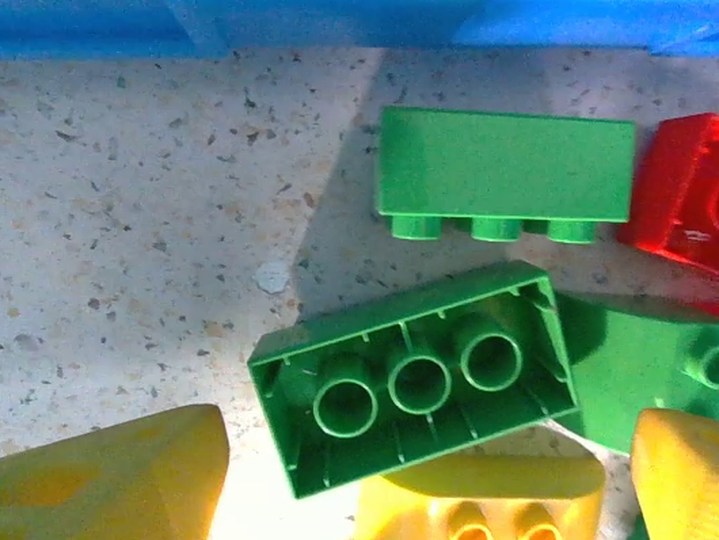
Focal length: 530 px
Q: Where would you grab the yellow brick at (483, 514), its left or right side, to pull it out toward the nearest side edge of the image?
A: right
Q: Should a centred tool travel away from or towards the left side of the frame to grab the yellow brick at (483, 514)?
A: away from
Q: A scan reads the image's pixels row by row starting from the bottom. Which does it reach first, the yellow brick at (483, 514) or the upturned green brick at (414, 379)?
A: the yellow brick
